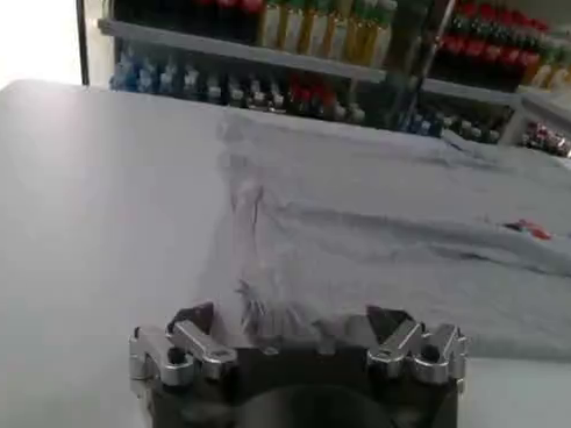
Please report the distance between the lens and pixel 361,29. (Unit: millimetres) 1209 millimetres
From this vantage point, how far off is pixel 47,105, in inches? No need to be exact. 16 inches
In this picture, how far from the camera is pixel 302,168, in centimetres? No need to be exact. 41 centimetres
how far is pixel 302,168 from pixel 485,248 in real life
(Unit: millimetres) 190 millimetres
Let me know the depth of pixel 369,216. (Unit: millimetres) 340 millimetres
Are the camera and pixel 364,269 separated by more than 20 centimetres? yes
